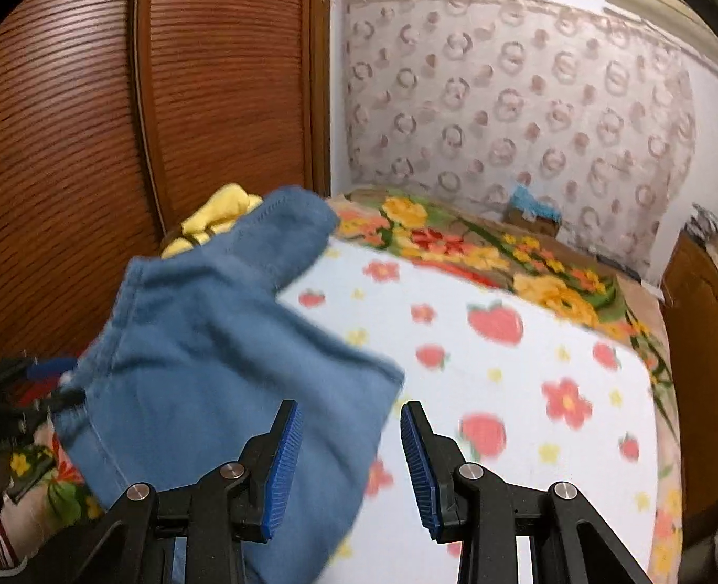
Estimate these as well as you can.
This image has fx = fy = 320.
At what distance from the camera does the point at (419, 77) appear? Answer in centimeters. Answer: 174.0 centimeters from the camera.
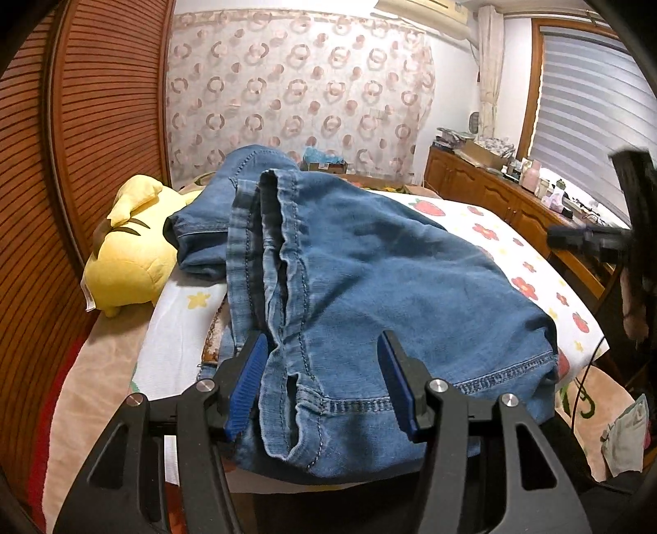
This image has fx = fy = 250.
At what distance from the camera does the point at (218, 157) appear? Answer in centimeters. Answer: 186.2 centimeters from the camera.
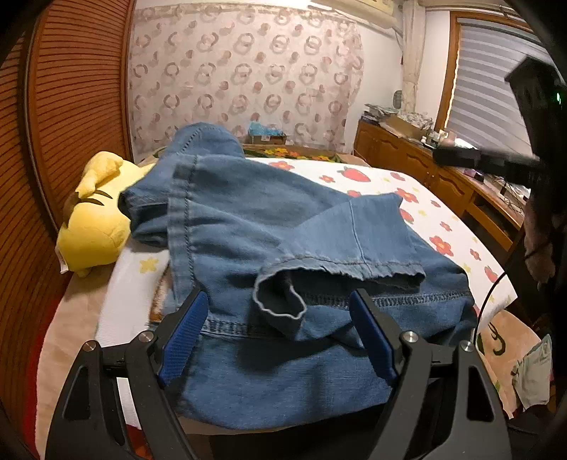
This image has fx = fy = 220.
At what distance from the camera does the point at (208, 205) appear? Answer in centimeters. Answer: 17.9 centimeters from the camera.
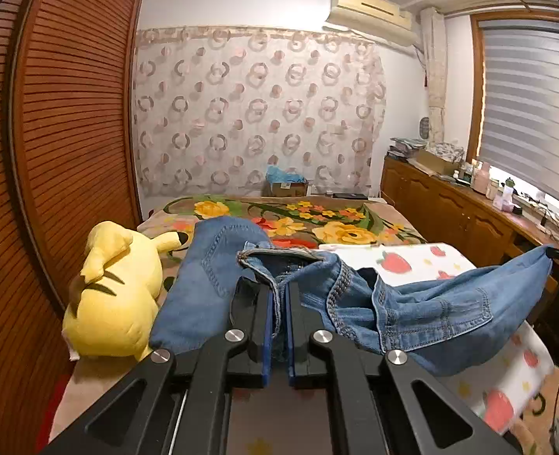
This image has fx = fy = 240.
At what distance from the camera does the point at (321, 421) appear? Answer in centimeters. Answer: 19.3 centimeters from the camera.
